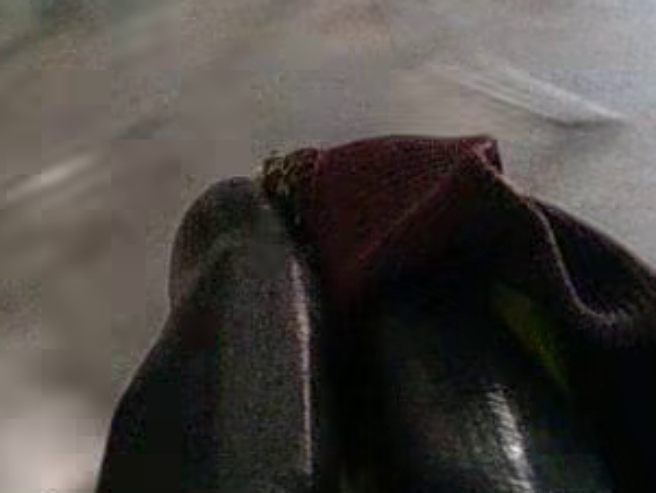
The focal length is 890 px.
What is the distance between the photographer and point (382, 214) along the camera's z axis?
0.072 m

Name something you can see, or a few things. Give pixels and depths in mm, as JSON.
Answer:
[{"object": "dark red cloth", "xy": [428, 199], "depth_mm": 70}]

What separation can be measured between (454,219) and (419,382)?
0.013 meters

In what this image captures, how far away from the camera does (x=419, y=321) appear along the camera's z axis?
0.223 feet

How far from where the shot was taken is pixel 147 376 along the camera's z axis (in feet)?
0.219

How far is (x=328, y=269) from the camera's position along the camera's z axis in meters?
0.072

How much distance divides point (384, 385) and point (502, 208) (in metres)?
0.016

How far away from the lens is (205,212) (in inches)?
3.28

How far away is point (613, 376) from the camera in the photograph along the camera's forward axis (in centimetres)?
6.9

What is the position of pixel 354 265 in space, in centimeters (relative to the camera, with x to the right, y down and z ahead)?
(0.2, 0.1, 7.1)

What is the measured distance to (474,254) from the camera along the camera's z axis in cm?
7.1

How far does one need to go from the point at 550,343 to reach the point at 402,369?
1.2 centimetres

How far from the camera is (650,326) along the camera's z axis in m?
0.070

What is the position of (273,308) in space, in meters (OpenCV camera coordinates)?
(-0.004, 0.005, 0.067)
